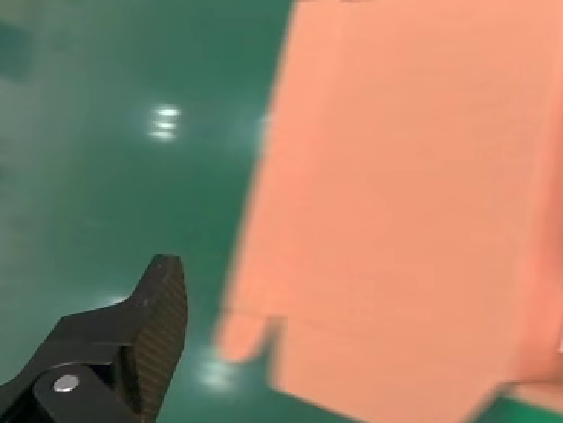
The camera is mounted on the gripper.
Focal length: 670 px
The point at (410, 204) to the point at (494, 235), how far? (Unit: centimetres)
7
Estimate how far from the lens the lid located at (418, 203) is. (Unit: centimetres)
45
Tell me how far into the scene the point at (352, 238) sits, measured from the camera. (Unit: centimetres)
50
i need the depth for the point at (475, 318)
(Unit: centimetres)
40
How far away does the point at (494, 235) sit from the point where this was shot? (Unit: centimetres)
40
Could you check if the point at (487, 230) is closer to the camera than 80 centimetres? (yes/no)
Yes
